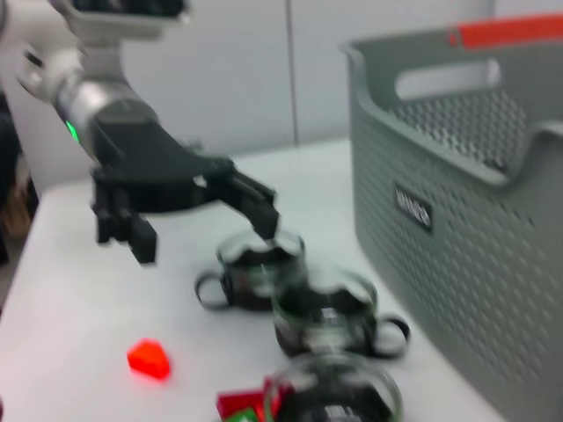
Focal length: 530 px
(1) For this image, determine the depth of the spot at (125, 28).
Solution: 41.2 cm.
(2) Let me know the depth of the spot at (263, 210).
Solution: 37.6 cm.
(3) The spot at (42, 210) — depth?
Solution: 65.6 cm.
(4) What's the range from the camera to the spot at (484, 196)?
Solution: 28.4 cm.
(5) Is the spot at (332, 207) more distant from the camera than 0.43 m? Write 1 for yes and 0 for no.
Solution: 1
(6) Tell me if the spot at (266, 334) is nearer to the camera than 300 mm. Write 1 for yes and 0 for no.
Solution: 0
